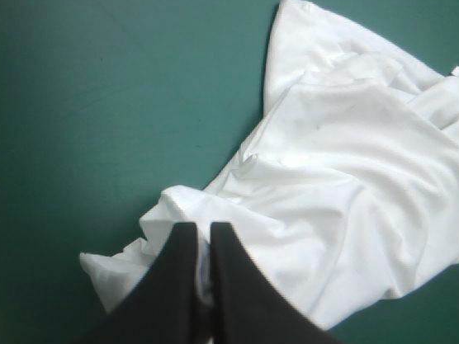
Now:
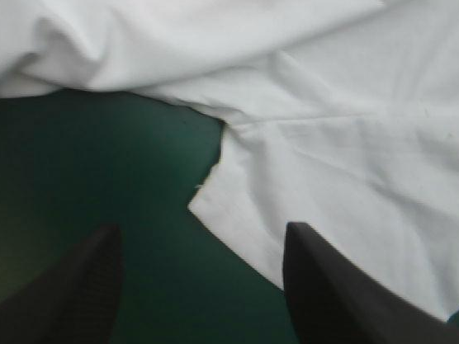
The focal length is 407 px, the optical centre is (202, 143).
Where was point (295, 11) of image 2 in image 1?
[273, 70]
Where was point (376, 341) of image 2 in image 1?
on the gripper
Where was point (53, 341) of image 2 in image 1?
on the gripper
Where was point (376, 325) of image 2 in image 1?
on the gripper
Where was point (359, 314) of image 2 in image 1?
on the gripper
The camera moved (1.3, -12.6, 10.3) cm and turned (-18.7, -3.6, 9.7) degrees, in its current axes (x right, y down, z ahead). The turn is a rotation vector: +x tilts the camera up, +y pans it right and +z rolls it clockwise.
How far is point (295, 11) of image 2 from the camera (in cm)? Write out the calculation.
In image 1: (273, 70)
Lens distortion: small
With the camera's turn undone = (273, 70) rotated by (18.7, 3.6, -9.7) degrees = (283, -99)
Disparity in y = -99 − 11 = -110 px
Pixels from centre = -99 − 143 = -242 px
Depth = (focal length × move down − pixels from centre × move ahead) ÷ disparity = (407 × (-12.6) − (-242) × 10.3) ÷ (-110) = (-5128.2 − (-2492.6)) ÷ (-110) = -2635.6 ÷ (-110) = 24.0 cm
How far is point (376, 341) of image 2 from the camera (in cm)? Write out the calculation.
In image 1: it moves with the camera, so can't triangulate
Depth by eye ≈ 6.4 cm
